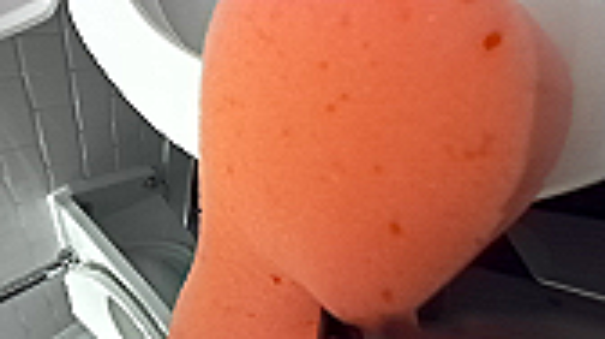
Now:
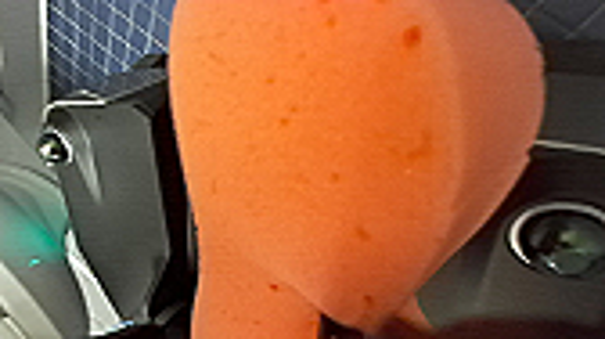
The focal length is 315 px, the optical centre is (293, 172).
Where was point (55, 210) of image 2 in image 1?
hidden
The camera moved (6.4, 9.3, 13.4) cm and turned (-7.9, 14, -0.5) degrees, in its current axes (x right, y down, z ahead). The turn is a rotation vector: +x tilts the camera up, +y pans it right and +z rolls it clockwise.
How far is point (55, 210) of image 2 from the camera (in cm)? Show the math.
Match in image 1: hidden, so can't triangulate
Estimated depth ≈ 66.1 cm
